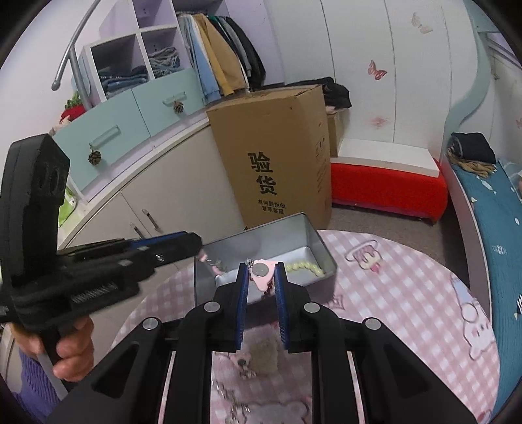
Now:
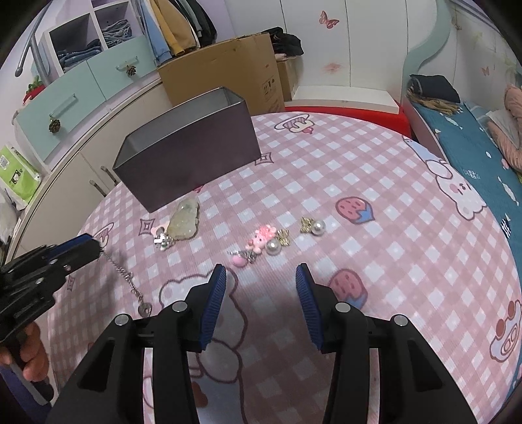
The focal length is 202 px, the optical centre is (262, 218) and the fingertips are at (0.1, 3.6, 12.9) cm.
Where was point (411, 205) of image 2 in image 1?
[437, 355]
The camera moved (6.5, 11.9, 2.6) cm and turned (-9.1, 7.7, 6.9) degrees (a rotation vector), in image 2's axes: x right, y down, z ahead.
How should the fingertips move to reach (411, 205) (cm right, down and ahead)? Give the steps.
In image 1: (437, 355)
Lens distortion: too large to triangulate
Estimated depth ~ 13.8 cm
Right of the camera ~ 12.8 cm
Down from the camera ~ -1.1 cm
From the fingertips = (right, down, depth) - fingertips = (12.8, -1.1, 13.8) - (0.1, 3.6, 12.9) = (12.7, -4.7, 0.9) cm
Between the fingers? no
